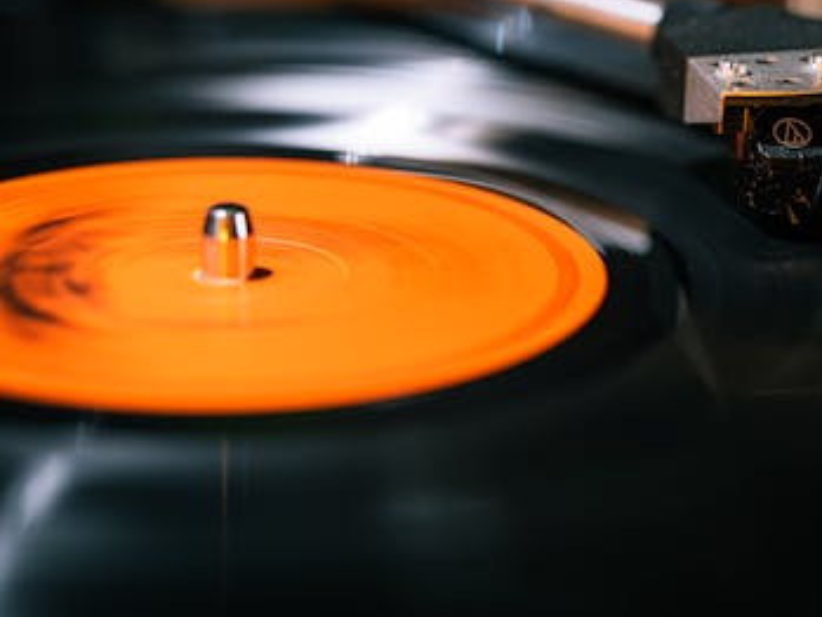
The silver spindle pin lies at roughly 13 in from the camera.
